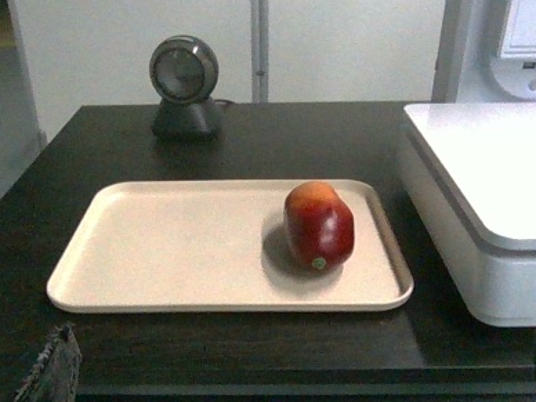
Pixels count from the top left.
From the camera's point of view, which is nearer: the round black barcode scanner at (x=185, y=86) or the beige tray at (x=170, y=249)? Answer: The beige tray.
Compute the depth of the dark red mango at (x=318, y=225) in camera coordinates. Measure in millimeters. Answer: ~460 millimeters.
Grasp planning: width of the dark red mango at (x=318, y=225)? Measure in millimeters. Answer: ~58 millimeters.
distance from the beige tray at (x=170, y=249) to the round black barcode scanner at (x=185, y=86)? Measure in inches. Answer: ~12.1 inches.
